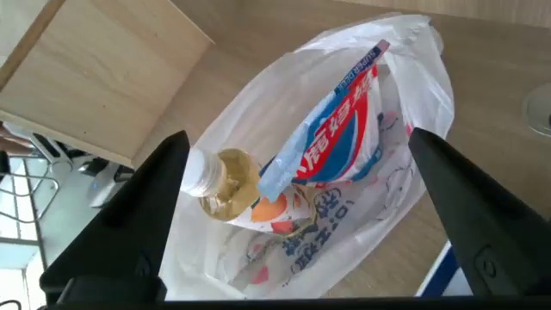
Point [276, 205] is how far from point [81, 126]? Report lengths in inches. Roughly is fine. 19 inches
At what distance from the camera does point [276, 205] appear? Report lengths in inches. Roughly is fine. 11 inches
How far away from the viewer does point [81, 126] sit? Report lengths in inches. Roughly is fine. 22 inches
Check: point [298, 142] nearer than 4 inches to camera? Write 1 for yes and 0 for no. 0
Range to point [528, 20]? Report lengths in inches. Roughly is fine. 12 inches
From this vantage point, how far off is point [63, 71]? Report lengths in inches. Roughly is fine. 20 inches
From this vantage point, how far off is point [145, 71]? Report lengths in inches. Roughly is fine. 23 inches
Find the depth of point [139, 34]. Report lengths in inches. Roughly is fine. 21 inches
